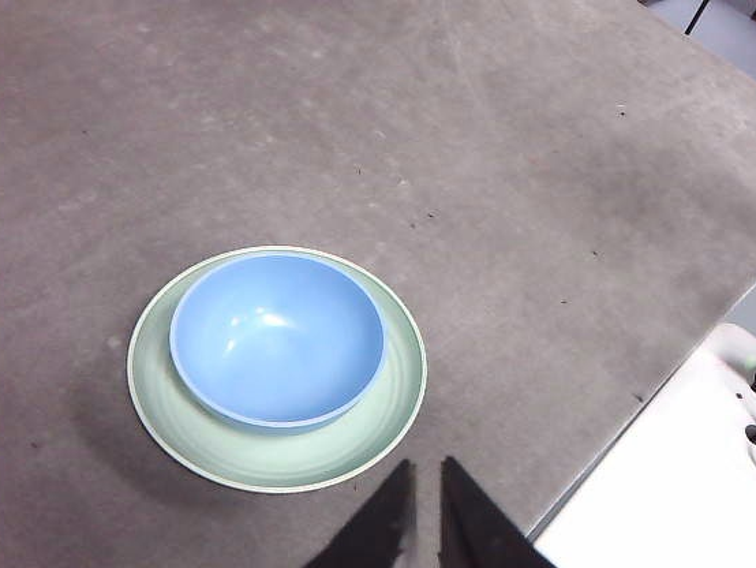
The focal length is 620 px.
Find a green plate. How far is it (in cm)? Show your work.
Pixel: (247, 458)
Edge pixels: (127, 369), (426, 369)
Apparent size = 426 - 127 = 299 px
True size ~ 20.2 cm
Depth = focal length * true size / apparent size = 620 * 20.2 / 299 = 41.9 cm
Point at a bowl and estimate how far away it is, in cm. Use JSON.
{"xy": [277, 337], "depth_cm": 46.8}
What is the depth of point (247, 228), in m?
0.521
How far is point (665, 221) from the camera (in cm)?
65.9
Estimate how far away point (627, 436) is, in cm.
48.8
